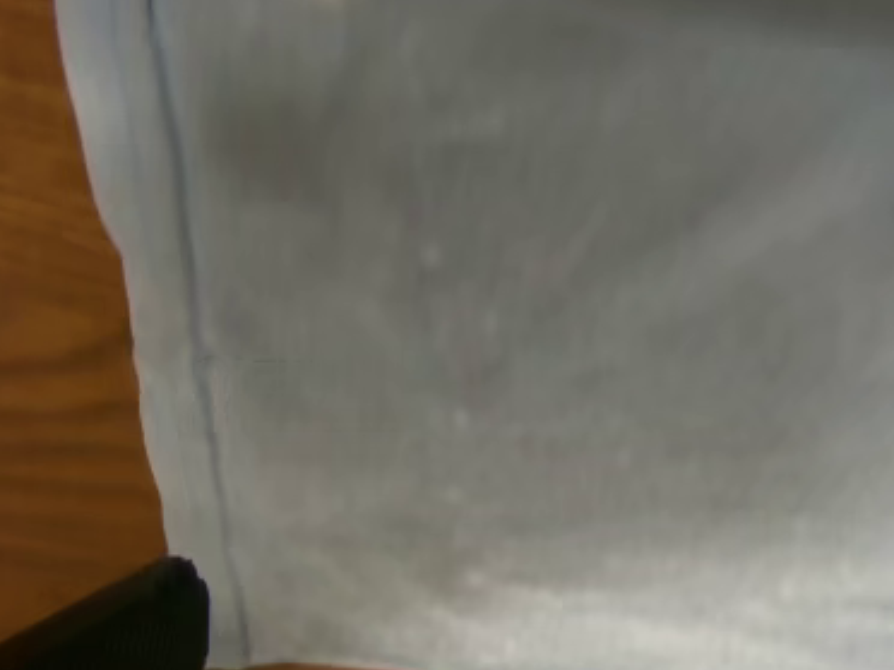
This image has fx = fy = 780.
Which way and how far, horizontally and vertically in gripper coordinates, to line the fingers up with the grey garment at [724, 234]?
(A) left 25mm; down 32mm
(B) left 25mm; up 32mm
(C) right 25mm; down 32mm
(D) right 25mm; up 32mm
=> (D) right 25mm; up 32mm
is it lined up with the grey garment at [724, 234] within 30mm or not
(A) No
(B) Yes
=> (A) No
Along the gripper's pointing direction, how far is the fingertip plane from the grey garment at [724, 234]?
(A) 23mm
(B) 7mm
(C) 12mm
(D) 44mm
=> (D) 44mm
